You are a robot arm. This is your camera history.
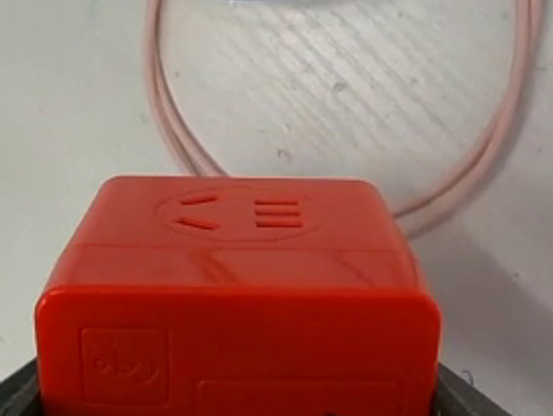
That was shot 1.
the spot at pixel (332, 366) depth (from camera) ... 4.6 in
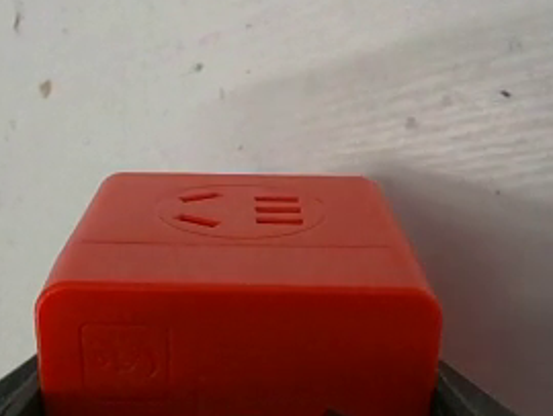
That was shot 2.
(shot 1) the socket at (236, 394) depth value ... 4.6 in
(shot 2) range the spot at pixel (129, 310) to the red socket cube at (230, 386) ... 0.7 in
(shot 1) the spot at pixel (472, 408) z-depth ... 4.4 in
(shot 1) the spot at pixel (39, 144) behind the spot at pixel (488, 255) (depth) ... 2.8 in
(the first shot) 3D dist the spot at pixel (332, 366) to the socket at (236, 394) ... 0.6 in
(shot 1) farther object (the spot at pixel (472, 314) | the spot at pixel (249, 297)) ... The spot at pixel (472, 314)
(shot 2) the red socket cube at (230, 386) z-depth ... 4.6 in
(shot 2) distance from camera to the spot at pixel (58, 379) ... 4.6 in
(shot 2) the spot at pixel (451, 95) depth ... 6.6 in
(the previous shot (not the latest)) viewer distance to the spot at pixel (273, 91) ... 8.9 in
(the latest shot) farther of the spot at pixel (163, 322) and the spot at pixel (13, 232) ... The spot at pixel (13, 232)
